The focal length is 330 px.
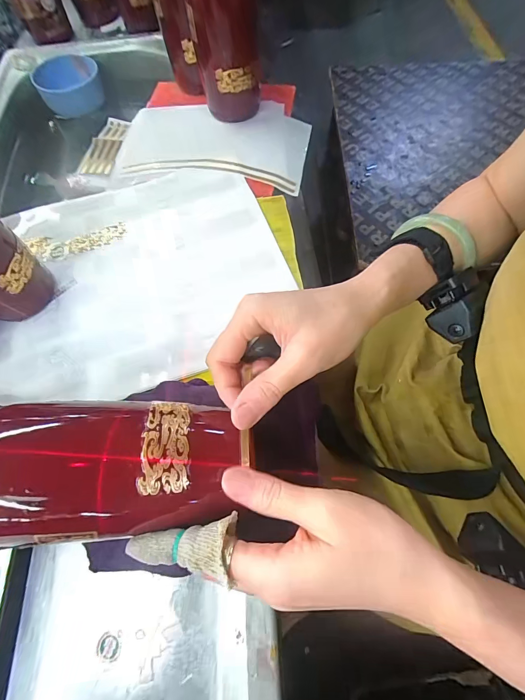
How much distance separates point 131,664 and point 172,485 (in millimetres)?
171

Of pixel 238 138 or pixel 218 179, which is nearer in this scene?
pixel 218 179

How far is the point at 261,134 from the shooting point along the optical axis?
474 millimetres

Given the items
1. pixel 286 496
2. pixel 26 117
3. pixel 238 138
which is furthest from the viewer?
pixel 26 117

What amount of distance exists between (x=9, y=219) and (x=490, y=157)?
88.3cm

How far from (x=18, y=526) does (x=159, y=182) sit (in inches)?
15.82

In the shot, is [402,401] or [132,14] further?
[132,14]

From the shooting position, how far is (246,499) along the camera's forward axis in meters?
0.190

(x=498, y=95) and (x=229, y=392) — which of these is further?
(x=498, y=95)

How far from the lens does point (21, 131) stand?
0.581 m

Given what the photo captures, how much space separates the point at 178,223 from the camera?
39.5 centimetres

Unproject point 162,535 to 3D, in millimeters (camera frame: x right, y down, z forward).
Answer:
(-57, 106, 191)

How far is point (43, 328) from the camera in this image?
357mm

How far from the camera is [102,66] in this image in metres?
0.621

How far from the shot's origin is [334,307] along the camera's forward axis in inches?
8.50

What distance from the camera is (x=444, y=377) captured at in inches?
12.94

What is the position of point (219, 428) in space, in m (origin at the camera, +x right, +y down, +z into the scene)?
(-0.030, 0.054, 0.229)

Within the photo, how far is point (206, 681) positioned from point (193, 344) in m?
0.267

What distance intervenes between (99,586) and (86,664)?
0.158 feet

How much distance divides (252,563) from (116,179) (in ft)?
1.582

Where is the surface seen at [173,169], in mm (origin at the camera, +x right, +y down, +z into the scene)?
(-118, -242, 445)

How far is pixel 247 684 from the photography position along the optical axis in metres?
0.234

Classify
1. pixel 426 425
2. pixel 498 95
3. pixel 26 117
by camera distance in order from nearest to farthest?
pixel 426 425, pixel 26 117, pixel 498 95
